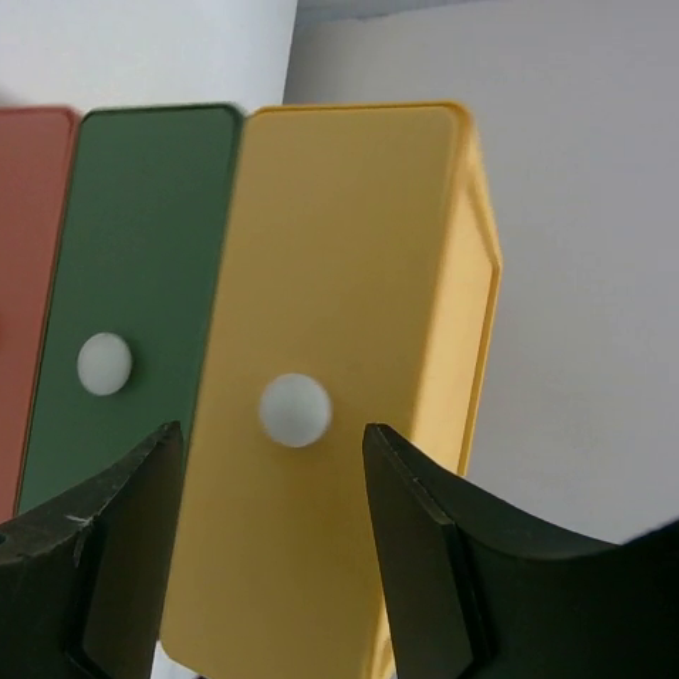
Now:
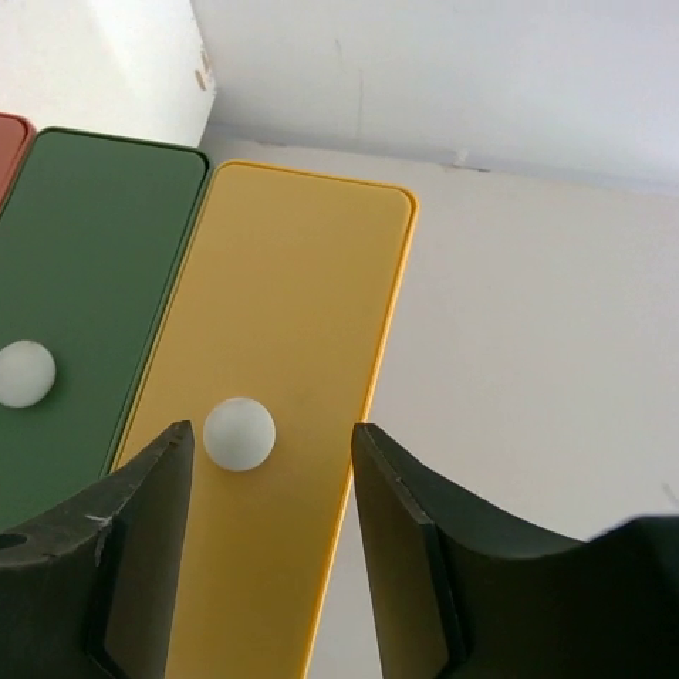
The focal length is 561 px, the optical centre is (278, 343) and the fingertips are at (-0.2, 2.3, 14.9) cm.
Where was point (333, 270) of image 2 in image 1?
[375, 221]
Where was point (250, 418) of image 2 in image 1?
[303, 393]
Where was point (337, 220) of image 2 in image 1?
[376, 161]
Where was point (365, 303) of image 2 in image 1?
[413, 255]
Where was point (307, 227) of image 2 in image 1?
[346, 175]
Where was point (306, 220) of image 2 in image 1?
[344, 168]
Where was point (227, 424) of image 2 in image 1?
[282, 400]
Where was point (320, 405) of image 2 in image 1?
[373, 375]
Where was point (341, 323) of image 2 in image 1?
[389, 282]
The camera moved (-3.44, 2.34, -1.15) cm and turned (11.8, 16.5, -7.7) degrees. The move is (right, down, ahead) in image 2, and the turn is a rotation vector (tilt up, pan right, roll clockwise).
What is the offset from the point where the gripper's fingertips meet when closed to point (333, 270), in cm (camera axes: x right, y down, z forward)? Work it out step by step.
Same point in image 1: (375, 221)
Lens distortion: small
Without the rotation = (375, 221) rotated by (-11.8, -16.5, 7.7) degrees = (219, 342)
Disparity in x = 219 - 333 = -114 px
Pixels from centre = 219 - 278 = -59 px
Depth = (focal length · move right - pixels from centre · move ahead) / disparity = (561 · (-3.44) - (-59) · (-1.15)) / (-114) = (-1929.84 - 67.85) / (-114) = -1997.69 / (-114) = 17.5 cm
Right of the camera = (x - centre x) · depth / focal length = (333 - 278) · 17.5 / 561 = 1.7 cm
Down from the camera = (y - centre y) · depth / focal length = (270 - 343) · 17.5 / 561 = -2.3 cm
From the fingertips = (right, down, depth) - fingertips = (1.7, -2.3, 17.5) - (-0.2, 2.3, 14.9) = (1.9, -4.6, 2.6) cm
Between the fingers? no
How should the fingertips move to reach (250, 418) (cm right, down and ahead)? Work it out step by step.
Same point in image 1: (303, 393)
Lens distortion: small
Without the rotation = (303, 393) rotated by (-11.8, -16.5, 7.7) degrees = (120, 509)
Disparity in x = 120 - 250 = -130 px
Pixels from centre = 120 - 278 = -158 px
Depth = (focal length · move right - pixels from centre · move ahead) / disparity = (561 · (-3.44) - (-158) · (-1.15)) / (-130) = (-1929.84 - 181.7) / (-130) = -2111.54 / (-130) = 16.2 cm
Right of the camera = (x - centre x) · depth / focal length = (250 - 278) · 16.2 / 561 = -0.8 cm
Down from the camera = (y - centre y) · depth / focal length = (418 - 343) · 16.2 / 561 = 2.2 cm
From the fingertips = (right, down, depth) - fingertips = (-0.8, 2.2, 16.2) - (-0.2, 2.3, 14.9) = (-0.6, -0.1, 1.3) cm
Between the fingers? maybe
